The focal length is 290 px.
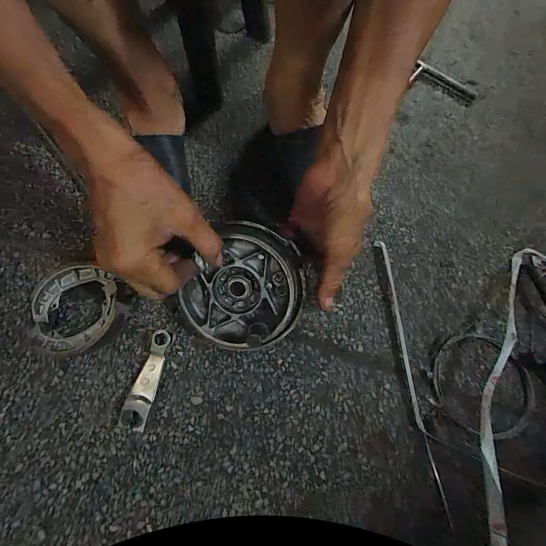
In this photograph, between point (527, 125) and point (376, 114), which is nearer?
point (376, 114)

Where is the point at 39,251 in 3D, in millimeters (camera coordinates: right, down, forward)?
(-278, -25, 343)

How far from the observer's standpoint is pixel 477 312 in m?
0.34

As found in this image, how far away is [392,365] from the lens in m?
0.32

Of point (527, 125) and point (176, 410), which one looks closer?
point (176, 410)

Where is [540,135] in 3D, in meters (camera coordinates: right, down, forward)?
(0.429, -0.221, 0.463)

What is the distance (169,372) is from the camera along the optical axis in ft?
0.99

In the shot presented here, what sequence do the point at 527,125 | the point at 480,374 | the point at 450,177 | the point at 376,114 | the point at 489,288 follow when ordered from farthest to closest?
the point at 527,125
the point at 450,177
the point at 489,288
the point at 480,374
the point at 376,114

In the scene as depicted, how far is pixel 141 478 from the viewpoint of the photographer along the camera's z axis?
0.893 ft

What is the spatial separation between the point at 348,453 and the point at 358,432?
0.02 m

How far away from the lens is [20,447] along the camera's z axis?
0.907 feet

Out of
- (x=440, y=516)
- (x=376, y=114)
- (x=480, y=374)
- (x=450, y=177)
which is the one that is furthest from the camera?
(x=450, y=177)

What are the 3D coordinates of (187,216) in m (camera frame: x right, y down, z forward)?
(-0.063, -0.042, 0.213)

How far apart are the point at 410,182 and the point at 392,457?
33.5 centimetres

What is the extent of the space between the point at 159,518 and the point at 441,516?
0.26m

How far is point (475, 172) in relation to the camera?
16.33 inches

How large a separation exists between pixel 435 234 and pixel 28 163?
0.55 metres

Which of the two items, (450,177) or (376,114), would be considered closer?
(376,114)

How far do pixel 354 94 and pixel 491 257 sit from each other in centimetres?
28.8

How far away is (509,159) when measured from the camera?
42.5 cm

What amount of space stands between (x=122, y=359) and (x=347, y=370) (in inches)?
9.46

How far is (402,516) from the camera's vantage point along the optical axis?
10.71 inches

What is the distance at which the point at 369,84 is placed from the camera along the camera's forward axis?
0.704 feet
